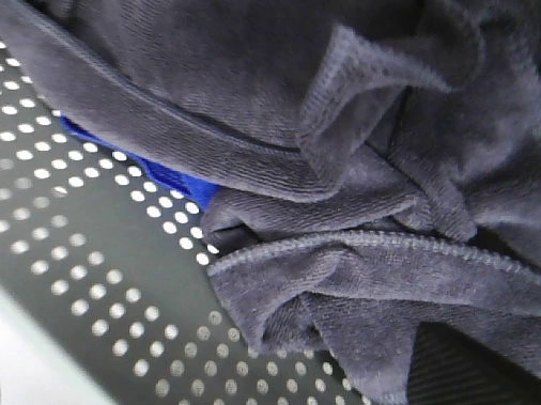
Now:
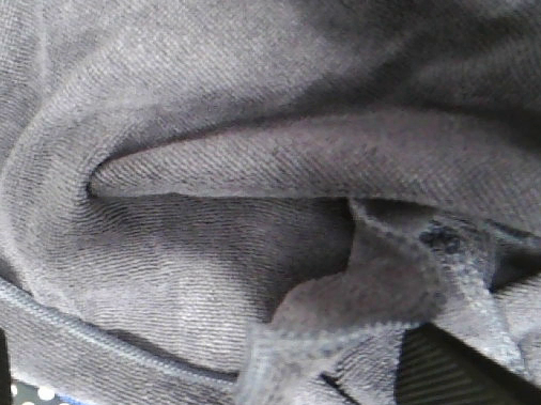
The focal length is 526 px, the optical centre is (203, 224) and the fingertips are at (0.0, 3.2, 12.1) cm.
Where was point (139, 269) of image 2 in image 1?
[223, 56]
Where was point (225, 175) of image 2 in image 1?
out of view
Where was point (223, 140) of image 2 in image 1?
out of view
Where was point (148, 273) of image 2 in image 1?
[231, 59]
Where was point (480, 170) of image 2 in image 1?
out of view
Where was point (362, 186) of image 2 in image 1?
out of view
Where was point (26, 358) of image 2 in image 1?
[126, 127]
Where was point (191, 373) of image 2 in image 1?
[263, 147]
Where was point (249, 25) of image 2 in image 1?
out of view
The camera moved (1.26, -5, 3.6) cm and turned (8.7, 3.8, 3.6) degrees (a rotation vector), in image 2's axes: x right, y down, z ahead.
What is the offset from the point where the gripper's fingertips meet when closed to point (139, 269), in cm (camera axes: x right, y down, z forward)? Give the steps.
Match in image 1: (223, 56)
Lens distortion: small
Corrected for the turn = (223, 56) rotated by (-8.7, -3.8, -3.6) degrees = (180, 141)
Disparity in y = 141 − 269 = -128 px
Pixels from centre = 141 − 224 = -83 px
Depth = (focal length × move down − pixels from centre × move ahead) / disparity = (526 × (-5) − (-83) × 3.6) / (-128) = (-2630 − (-298.8)) / (-128) = -2331.2 / (-128) = 18.2 cm
Right of the camera = (x − centre x) × depth / focal length = (139 − 203) × 18.2 / 526 = -2.2 cm
Down from the camera = (y − centre y) × depth / focal length = (269 − 224) × 18.2 / 526 = 1.6 cm
From the fingertips = (right, down, depth) − fingertips = (-2.2, 1.6, 18.2) − (0.0, 3.2, 12.1) = (-2.2, -1.6, 6.1) cm
Would the fingertips close on that exact spot? no
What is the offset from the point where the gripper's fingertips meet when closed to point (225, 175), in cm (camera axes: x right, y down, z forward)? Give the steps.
Match in image 1: out of view, so can't triangulate
Depth ≈ 14.0 cm
Right of the camera = (x − centre x) × depth / focal length = (225 − 203) × 14.0 / 526 = 0.6 cm
Down from the camera = (y − centre y) × depth / focal length = (175 − 224) × 14.0 / 526 = -1.3 cm
From the fingertips = (right, down, depth) − fingertips = (0.6, -1.3, 14.0) − (0.0, 3.2, 12.1) = (0.6, -4.5, 1.9) cm
Would the fingertips close on that exact spot? no
